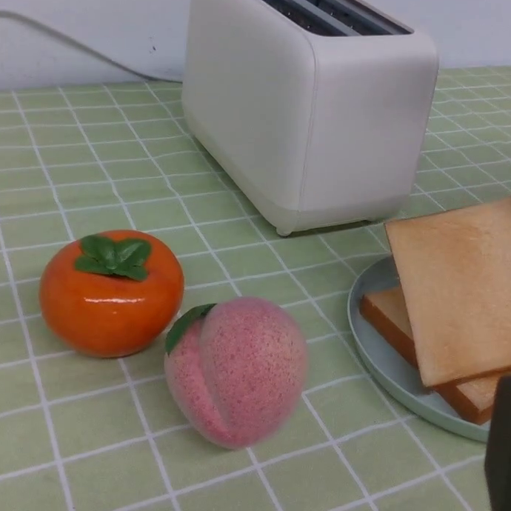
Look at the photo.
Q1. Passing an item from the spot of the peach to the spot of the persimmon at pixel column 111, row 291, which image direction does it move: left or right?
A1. left

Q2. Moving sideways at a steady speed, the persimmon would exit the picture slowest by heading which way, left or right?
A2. right

